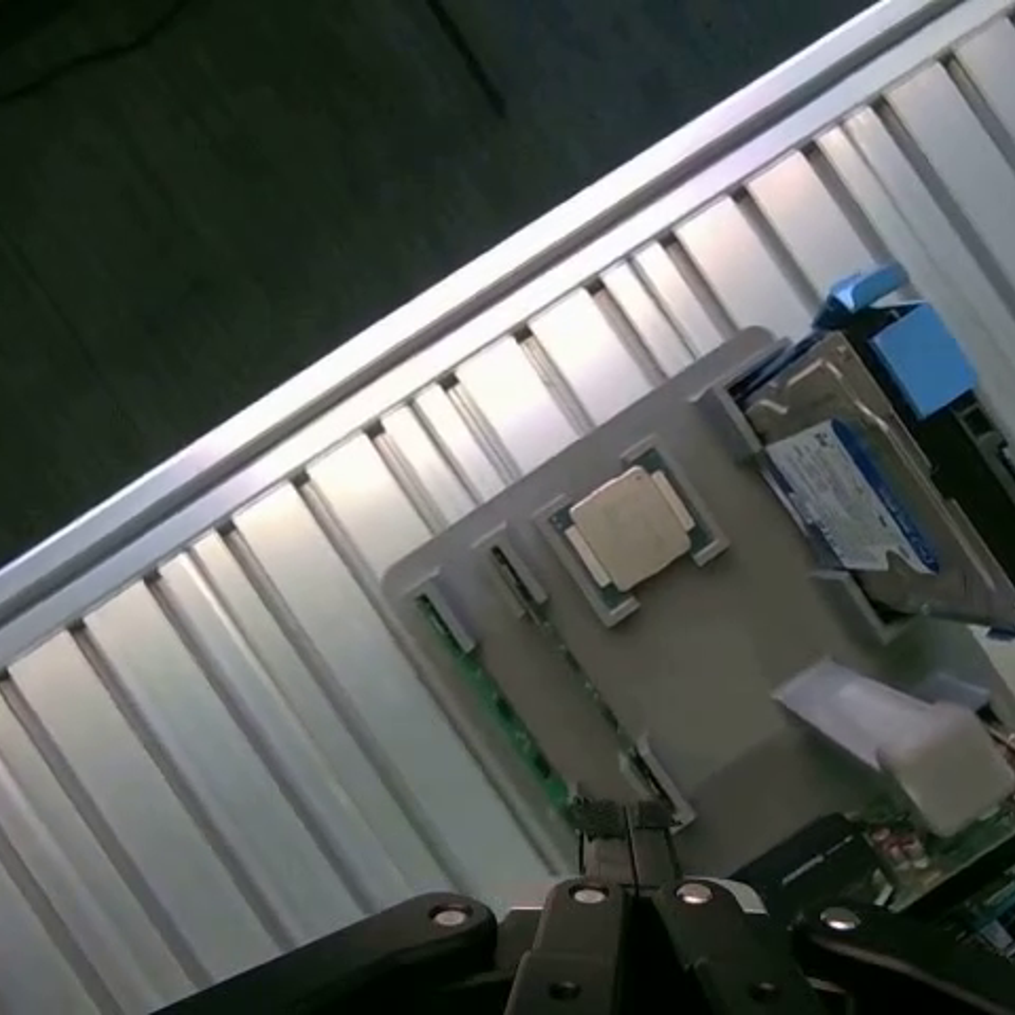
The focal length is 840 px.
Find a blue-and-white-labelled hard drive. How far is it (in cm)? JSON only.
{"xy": [857, 497], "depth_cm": 28.3}
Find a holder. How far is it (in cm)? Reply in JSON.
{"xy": [755, 637], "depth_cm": 37.0}
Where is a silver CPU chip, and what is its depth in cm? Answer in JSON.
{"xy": [629, 529], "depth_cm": 35.6}
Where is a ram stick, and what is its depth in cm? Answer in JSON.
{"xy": [493, 703], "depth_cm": 35.0}
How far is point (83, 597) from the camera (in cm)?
37.0
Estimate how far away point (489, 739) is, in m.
0.37
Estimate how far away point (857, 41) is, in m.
0.39
